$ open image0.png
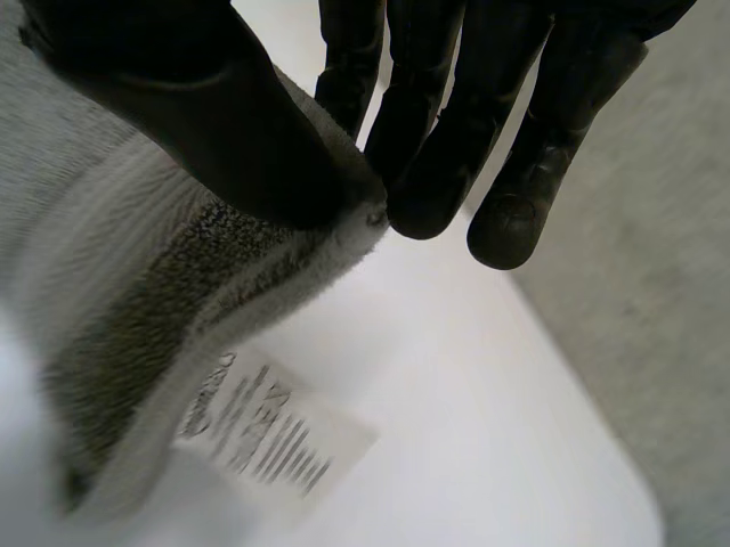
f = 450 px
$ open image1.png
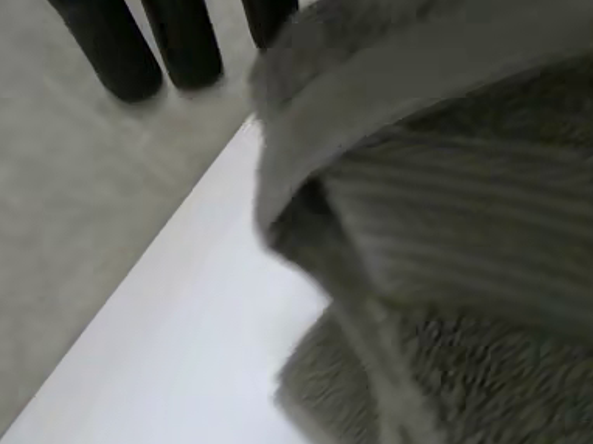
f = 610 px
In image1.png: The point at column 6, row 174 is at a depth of 21.7 inches.
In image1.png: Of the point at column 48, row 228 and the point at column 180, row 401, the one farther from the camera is the point at column 48, row 228.
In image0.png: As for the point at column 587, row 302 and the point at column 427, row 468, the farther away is the point at column 587, row 302.
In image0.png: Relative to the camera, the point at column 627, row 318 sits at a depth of 22.0 inches.
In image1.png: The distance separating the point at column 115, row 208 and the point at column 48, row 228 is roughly 2.4 inches.
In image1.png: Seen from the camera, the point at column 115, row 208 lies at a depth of 23.4 inches.
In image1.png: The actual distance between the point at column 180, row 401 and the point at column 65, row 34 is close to 14.3 inches.
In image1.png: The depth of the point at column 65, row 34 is 22.3 inches.
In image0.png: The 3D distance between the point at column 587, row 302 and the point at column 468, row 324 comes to 8.2 inches.
